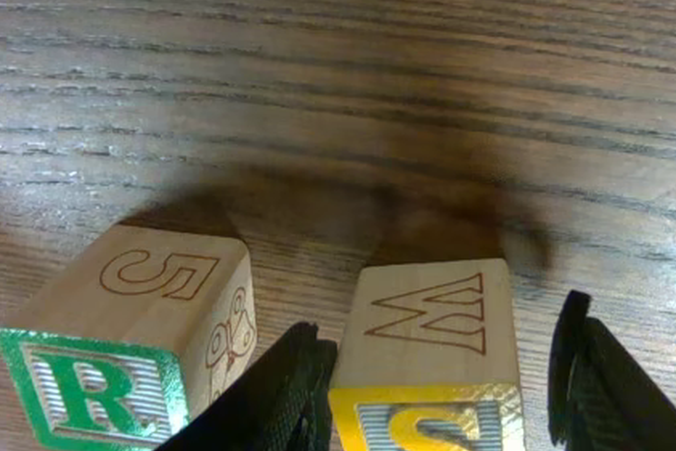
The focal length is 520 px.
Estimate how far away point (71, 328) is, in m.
0.083
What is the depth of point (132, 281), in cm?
9.3
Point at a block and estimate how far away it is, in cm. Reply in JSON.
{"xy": [426, 381], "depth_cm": 7.9}
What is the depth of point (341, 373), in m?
0.082
